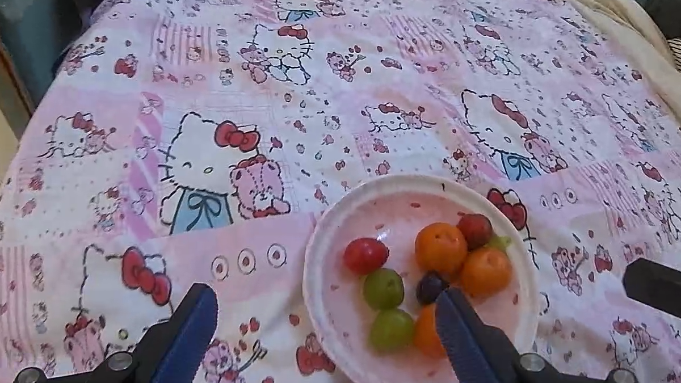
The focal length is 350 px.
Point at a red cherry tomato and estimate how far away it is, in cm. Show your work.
Location: (365, 254)
Edge pixels: (348, 244), (381, 266)
Span in pixels = sqrt((381 - 348)**2 + (266 - 244)**2) = 40 px
True span ~ 3.0 cm
Depth = focal length * true span / span in pixels = 350 * 3.0 / 40 = 26.2 cm
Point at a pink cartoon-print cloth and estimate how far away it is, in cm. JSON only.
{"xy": [220, 102], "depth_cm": 34.1}
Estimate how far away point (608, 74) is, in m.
0.512
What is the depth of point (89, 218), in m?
0.233
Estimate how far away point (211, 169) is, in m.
0.292
